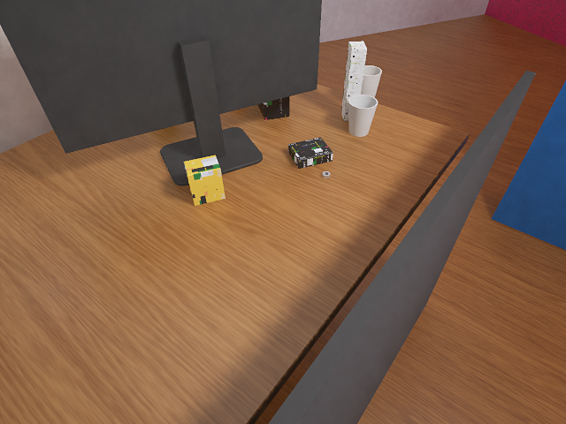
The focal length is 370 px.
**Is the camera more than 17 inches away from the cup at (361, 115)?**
yep

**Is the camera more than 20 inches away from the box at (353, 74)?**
yep

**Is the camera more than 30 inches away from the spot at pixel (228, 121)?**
yep

